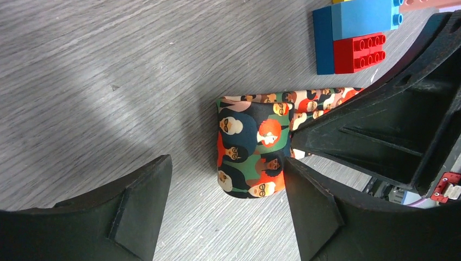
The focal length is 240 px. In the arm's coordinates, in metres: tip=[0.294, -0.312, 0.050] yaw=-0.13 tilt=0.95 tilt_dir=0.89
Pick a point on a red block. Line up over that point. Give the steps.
Red block: at (359, 53)
Where the gripper would land: (222, 158)
Gap right in the picture ≈ 0.149 m
Gap up in the picture ≈ 0.084 m
Picture right, in the arm's axes = (cos(yaw), sin(yaw)) = (cos(-0.13), sin(-0.13)) = (0.992, -0.130)
Picture up, in the arm's axes = (-sin(yaw), cos(yaw)) = (0.130, 0.992)
Move = gap right × picture right + gap up × picture up = 0.149 × (0.992, -0.130) + 0.084 × (0.130, 0.992) = (0.159, 0.064) m
New position = tip + move = (0.294, -0.312) + (0.159, 0.064) = (0.453, -0.248) m
Distance to move = √(0.159² + 0.064²) = 0.171 m
Already lined up (within 0.02 m)? 0.171 ≥ 0.02, so no
